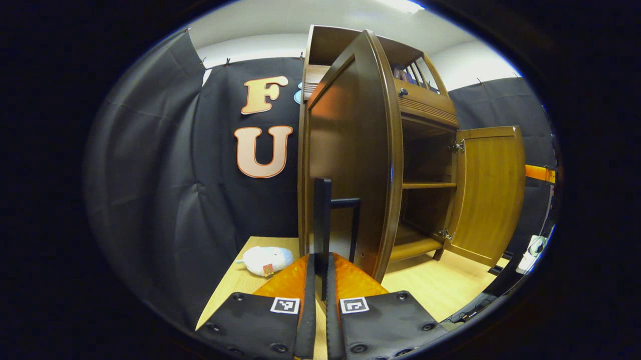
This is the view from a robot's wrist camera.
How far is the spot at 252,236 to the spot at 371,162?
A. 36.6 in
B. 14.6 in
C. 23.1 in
A.
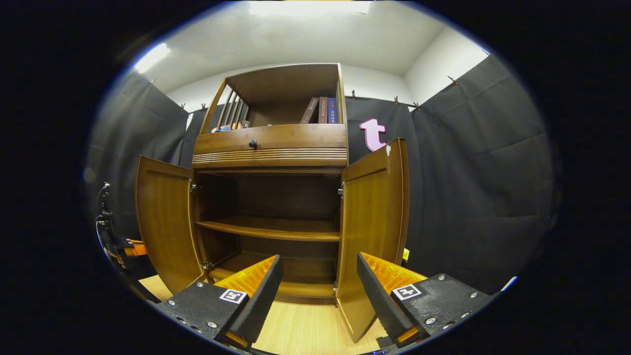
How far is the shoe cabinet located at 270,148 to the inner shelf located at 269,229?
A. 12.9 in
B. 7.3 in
A.
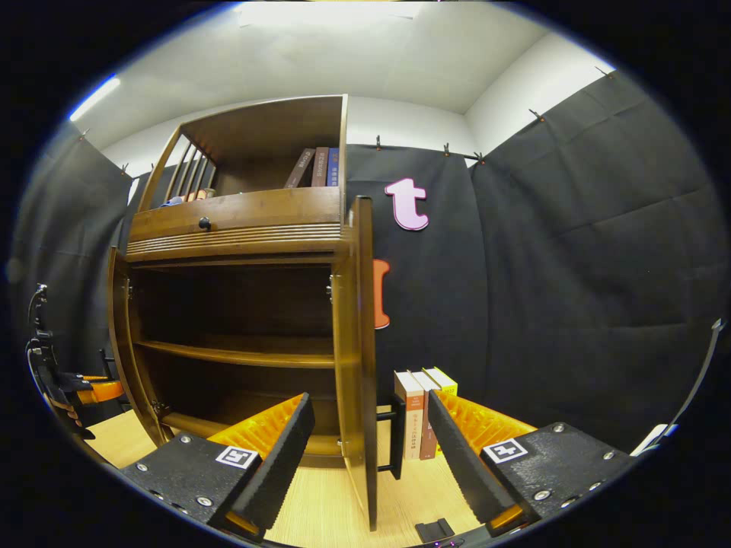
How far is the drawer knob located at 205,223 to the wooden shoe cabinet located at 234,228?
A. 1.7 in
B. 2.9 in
B.
